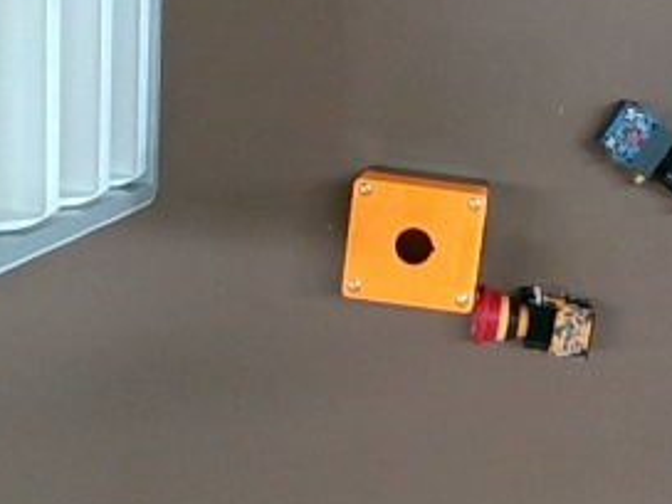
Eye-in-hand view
How far is the surface at <364, 436> beyond the surface at <67, 235> as seen from the camera?
Options: 144 millimeters | 244 millimeters
Answer: 144 millimeters
Can you tell how far the surface at <285, 231> is from the camera?
Options: 630 millimeters | 326 millimeters
Answer: 630 millimeters
Check if the surface at <658, 500> is closer to camera than the surface at <87, 67>.
Options: No | Yes
Answer: No
how far away is the surface at <574, 431> from the camera in this shot
Options: 628 millimeters | 931 millimeters | 2042 millimeters | 1379 millimeters
Answer: 628 millimeters
From this vantage point, how far off is the surface at <626, 196>?
Options: 1800 millimeters | 588 millimeters | 3151 millimeters | 1028 millimeters
Answer: 588 millimeters
